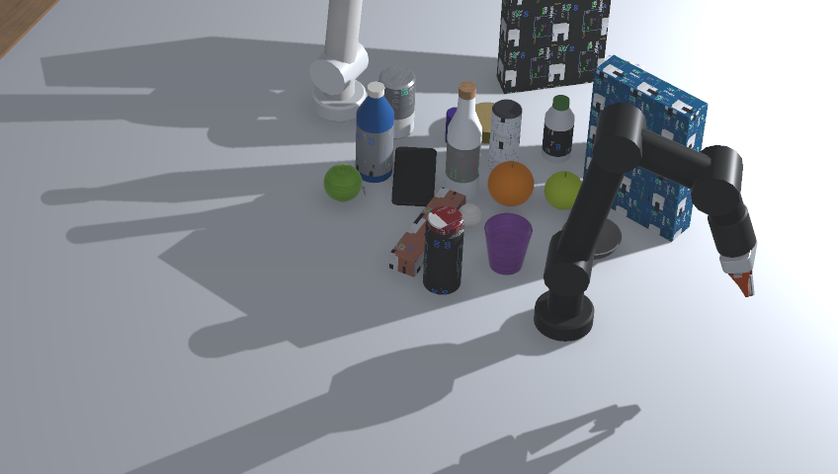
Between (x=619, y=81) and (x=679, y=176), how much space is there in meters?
0.375

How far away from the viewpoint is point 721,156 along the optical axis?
350.3 cm

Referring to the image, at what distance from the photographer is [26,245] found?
12.729 ft

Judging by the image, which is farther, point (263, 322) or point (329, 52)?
point (329, 52)

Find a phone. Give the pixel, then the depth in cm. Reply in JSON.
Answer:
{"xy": [414, 176], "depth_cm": 403.4}

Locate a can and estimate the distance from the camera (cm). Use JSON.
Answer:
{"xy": [504, 132], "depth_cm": 399.1}

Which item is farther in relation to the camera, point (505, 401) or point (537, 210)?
point (537, 210)

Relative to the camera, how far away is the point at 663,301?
3.828 m

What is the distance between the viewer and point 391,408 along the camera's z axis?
362.5 centimetres

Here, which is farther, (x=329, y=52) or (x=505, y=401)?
(x=329, y=52)

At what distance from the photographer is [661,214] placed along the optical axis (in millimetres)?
3919

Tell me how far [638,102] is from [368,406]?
27.37 inches

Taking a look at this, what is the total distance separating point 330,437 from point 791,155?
108.5 centimetres

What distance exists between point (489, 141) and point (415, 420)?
2.285 feet

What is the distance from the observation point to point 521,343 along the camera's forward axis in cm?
374.4

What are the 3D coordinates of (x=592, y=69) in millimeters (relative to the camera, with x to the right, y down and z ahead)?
(323, -312, 4239)

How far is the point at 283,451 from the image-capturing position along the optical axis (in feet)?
11.643

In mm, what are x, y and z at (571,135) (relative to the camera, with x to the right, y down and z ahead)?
(272, -181, 4059)

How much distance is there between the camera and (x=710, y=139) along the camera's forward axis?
4.149m
